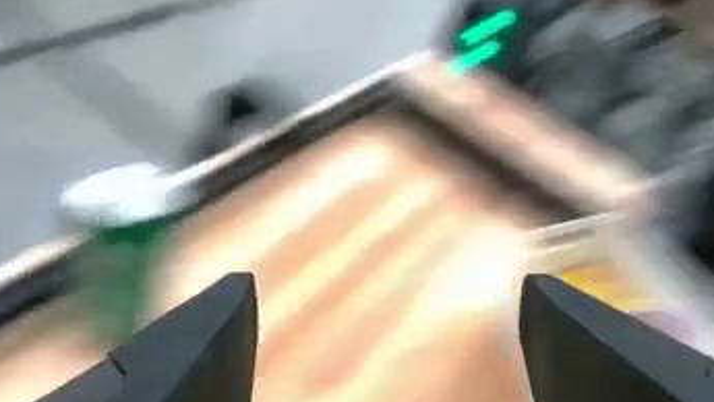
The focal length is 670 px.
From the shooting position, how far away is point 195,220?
0.565m

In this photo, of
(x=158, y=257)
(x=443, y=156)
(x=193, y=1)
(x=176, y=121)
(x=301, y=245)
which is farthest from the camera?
(x=193, y=1)

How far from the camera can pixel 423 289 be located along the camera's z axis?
1.940 feet

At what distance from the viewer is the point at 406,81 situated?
823 millimetres

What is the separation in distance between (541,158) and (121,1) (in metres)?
2.155

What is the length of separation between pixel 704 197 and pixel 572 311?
595mm

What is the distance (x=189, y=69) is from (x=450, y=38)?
91.0 cm

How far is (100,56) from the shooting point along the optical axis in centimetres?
220.5

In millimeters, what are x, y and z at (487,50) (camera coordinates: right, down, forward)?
(426, -493, 2213)

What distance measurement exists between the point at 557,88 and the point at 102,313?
99.78 inches

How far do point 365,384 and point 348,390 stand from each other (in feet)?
0.051

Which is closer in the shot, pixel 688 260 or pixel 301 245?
pixel 301 245

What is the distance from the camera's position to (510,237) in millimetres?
687

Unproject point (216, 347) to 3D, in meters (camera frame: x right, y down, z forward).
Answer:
(-0.017, 0.017, 0.078)

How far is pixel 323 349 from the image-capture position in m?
0.512

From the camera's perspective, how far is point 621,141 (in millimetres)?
2722

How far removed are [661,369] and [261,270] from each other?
19.24 inches

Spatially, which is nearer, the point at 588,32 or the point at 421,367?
the point at 421,367

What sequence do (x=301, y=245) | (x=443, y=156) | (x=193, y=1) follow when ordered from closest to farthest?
1. (x=301, y=245)
2. (x=443, y=156)
3. (x=193, y=1)

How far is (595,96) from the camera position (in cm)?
267.9

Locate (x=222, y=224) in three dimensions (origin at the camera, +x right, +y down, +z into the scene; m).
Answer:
(-0.115, 0.020, 0.571)

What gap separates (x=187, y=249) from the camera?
538 mm

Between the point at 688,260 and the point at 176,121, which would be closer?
the point at 688,260
